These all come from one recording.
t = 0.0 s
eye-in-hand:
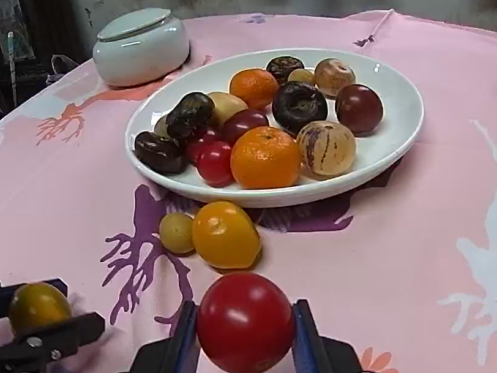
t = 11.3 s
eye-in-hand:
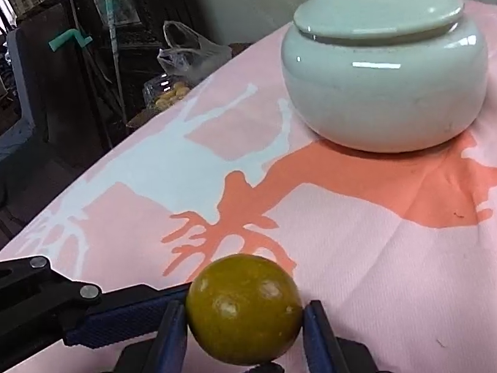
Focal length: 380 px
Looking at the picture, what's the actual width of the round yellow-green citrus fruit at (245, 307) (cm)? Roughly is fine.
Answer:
Around 4 centimetres, I'd say.
